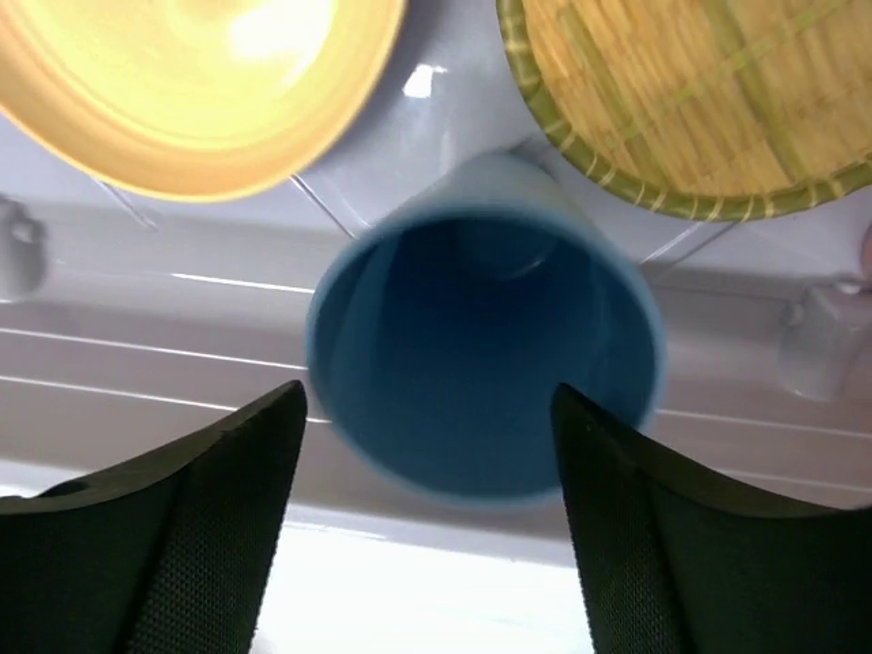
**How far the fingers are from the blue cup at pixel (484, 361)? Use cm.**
5.3 centimetres

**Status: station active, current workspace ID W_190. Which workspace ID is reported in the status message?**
The workspace ID is W_190.

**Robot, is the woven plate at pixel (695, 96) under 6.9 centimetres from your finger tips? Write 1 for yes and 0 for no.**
0

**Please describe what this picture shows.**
A blue cup is positioned between two dark gripper fingers, with a yellow dish and a round woven item behind it on a pale, glossy surface.

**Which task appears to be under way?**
Grasping or placing a blue cup.

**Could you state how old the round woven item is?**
Its age cannot be determined from the photo.

